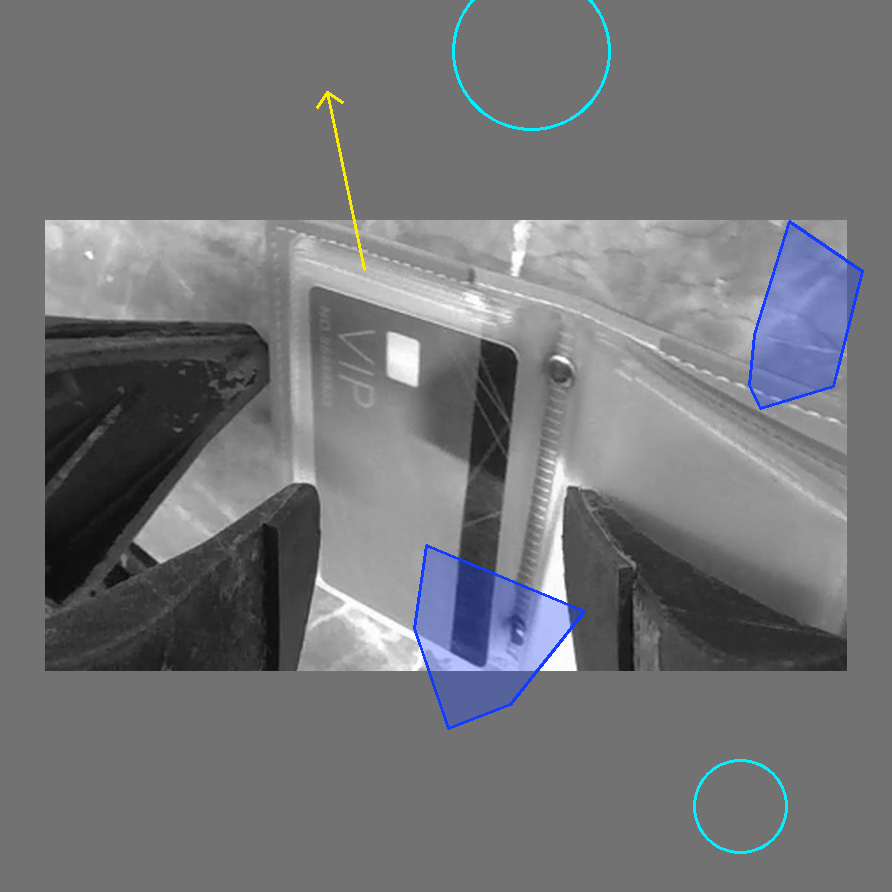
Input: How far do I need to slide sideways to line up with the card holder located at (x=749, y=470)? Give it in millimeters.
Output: Estimate: 52mm to the right.
